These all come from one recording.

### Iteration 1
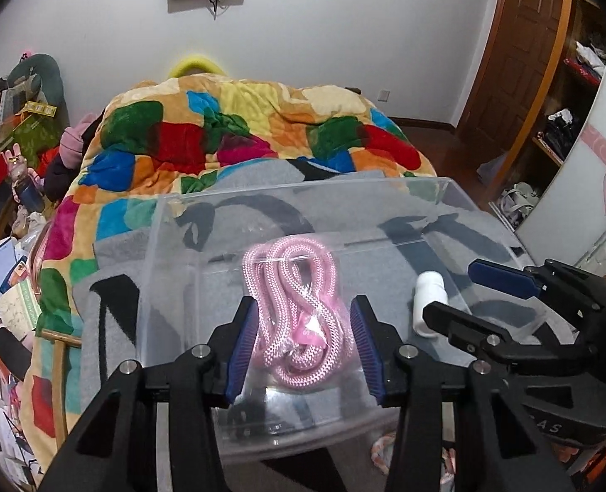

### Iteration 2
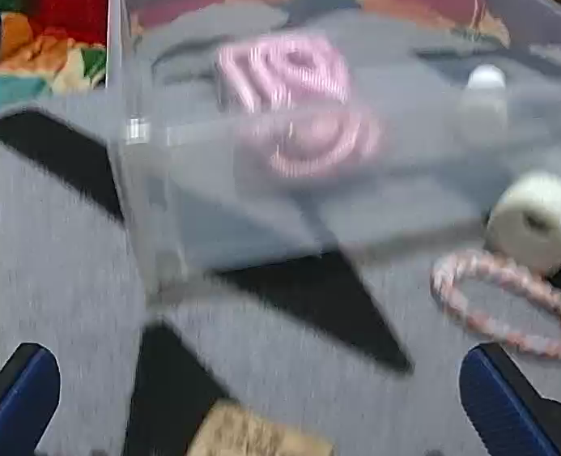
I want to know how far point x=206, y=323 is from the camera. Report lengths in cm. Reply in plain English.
It's roughly 17.7 cm from the lens.
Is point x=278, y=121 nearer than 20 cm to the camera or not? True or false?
true
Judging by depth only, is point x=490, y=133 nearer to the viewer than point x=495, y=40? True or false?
true
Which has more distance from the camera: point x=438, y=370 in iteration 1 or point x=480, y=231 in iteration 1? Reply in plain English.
The more distant is point x=480, y=231 in iteration 1.
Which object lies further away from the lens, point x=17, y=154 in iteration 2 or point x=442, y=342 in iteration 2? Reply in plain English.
Point x=17, y=154 in iteration 2, I'd say.
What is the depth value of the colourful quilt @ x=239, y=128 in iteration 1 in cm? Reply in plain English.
I'd estimate 59.3 cm.
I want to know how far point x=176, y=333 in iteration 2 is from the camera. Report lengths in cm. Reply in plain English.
Somewhere near 17.3 cm.
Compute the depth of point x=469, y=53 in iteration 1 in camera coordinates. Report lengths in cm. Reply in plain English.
Point x=469, y=53 in iteration 1 sits about 131.9 cm away.
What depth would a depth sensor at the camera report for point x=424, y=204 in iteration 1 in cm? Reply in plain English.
22.7 cm, roughly.
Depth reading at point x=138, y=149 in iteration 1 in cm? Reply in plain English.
The camera is 43.3 cm from point x=138, y=149 in iteration 1.
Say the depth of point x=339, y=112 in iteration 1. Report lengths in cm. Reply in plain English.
Looks like 63.2 cm.
